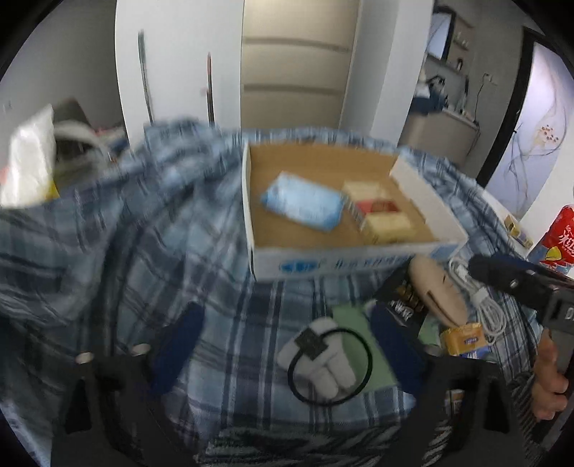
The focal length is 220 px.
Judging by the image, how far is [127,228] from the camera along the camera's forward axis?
6.87 inches

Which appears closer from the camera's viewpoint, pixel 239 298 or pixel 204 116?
pixel 239 298

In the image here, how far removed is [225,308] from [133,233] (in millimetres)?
119

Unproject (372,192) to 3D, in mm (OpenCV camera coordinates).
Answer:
(102, -60, 245)

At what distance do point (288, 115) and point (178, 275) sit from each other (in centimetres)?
104.6

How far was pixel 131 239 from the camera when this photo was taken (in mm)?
173

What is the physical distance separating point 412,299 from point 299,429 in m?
0.129

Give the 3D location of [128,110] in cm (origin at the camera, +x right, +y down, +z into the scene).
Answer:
(-116.4, -96.9, 107.8)

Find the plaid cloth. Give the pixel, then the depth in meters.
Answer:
(144, 234), 0.182 meters

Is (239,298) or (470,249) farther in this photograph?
(470,249)

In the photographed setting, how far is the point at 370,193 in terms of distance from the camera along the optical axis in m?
0.243

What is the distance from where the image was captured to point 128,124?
1.170m

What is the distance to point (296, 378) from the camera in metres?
0.133

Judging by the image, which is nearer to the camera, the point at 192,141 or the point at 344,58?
the point at 192,141

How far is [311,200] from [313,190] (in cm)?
1.5

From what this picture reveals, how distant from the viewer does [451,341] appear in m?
0.137

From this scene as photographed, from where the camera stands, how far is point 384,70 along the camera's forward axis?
0.868 meters

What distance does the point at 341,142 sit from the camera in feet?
1.141
